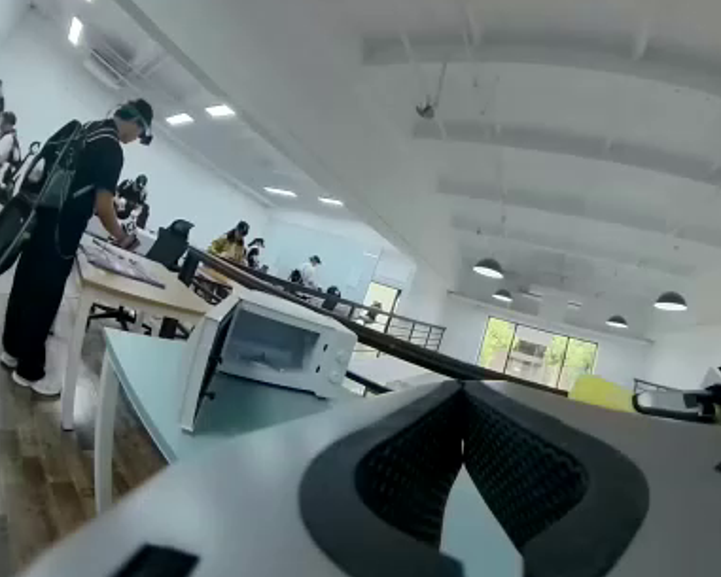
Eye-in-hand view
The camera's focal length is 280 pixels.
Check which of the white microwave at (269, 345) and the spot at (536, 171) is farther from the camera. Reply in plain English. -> Checking the white microwave at (269, 345) against the spot at (536, 171), the farther from the camera turns out to be the spot at (536, 171).
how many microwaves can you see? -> just one
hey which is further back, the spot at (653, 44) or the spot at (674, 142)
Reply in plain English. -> Of the spot at (653, 44) and the spot at (674, 142), the one sitting further away is the spot at (674, 142).
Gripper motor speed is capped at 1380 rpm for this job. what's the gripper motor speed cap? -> 1380 rpm
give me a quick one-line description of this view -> A tilted wrist-camera view over dark gripper fingers shows an open white microwave on a pale table, with people working at desks in a large white room behind it.
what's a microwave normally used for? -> It's used to heat up or cook food quickly.
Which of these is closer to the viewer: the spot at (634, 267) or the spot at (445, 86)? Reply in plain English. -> The spot at (634, 267) and the spot at (445, 86) differ in depth, and the closer of them is the spot at (445, 86).
